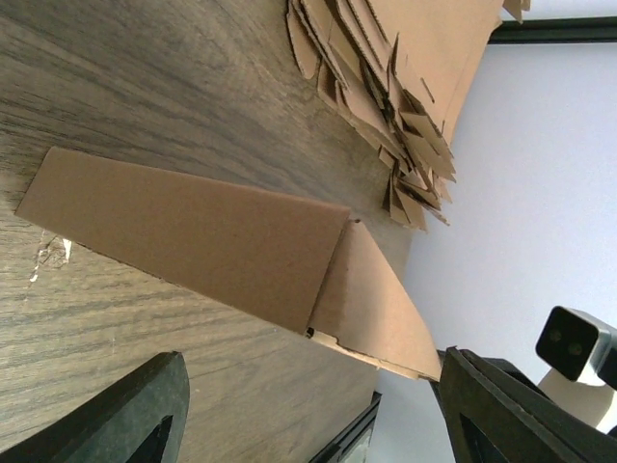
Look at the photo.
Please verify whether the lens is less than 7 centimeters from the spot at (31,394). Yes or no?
No.
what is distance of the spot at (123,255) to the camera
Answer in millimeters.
That's 116 millimeters.
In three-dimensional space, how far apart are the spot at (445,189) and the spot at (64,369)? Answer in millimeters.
Straight line: 660 millimeters.
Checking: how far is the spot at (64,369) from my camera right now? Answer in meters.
It's about 0.173 meters away.
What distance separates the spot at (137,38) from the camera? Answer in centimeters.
Depth: 16.9 centimeters.
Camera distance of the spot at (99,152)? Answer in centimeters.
The spot at (99,152) sits about 16.6 centimeters away.
